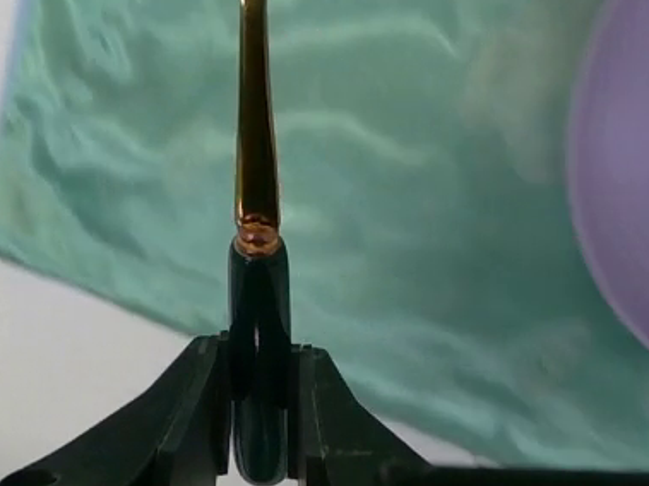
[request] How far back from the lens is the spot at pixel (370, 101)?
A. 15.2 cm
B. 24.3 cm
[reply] B
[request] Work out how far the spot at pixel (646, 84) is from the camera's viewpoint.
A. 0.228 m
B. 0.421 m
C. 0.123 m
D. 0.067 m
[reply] A
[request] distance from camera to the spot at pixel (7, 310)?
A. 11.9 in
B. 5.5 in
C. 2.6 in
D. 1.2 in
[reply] A
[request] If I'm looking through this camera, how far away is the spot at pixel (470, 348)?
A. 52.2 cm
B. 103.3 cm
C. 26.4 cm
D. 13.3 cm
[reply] C
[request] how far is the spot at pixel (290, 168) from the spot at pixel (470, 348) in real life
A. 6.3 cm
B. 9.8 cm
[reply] B
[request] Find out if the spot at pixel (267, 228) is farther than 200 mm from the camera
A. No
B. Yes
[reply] A
